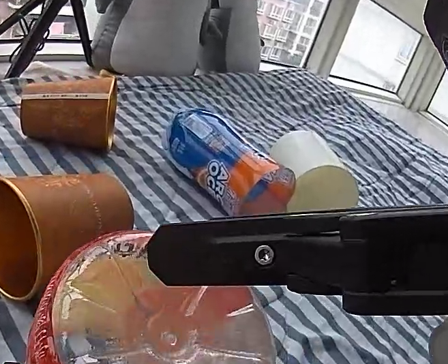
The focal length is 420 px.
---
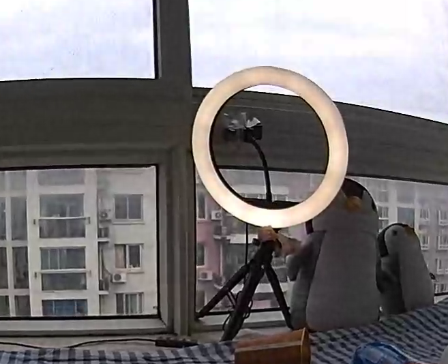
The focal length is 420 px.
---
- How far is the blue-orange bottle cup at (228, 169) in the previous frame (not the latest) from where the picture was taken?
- 0.347 m
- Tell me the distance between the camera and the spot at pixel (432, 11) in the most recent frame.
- 1.064 m
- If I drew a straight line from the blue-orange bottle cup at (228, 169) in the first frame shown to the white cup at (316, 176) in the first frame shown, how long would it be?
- 0.085 m
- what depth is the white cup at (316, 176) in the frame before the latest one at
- 0.375 m
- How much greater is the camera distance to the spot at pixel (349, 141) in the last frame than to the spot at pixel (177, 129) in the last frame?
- 0.116 m
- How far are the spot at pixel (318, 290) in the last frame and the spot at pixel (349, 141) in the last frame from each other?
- 0.319 m
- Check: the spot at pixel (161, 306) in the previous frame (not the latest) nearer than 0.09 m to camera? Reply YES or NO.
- NO
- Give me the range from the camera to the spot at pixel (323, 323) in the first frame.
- 0.298 m
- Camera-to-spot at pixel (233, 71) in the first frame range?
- 0.773 m
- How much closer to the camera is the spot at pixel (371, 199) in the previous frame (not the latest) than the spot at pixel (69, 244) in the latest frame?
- 0.197 m
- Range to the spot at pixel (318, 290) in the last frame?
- 0.733 m
